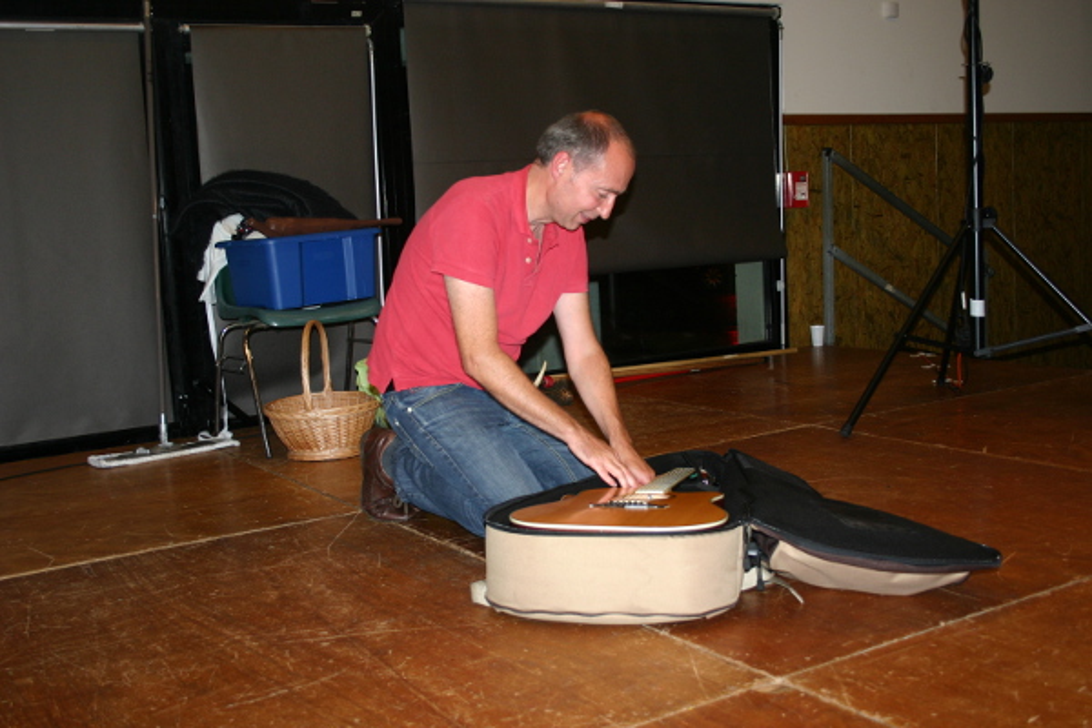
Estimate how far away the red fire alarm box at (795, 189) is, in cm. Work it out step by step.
Edges: (795, 171), (795, 208)
Physical span ≈ 20.3 cm
Span in the image = 208 − 171 = 37 px
Focal length ≈ 1120 px
Depth = focal length × physical span / span in the image = 1120 × 20.3 / 37 = 614.5 cm
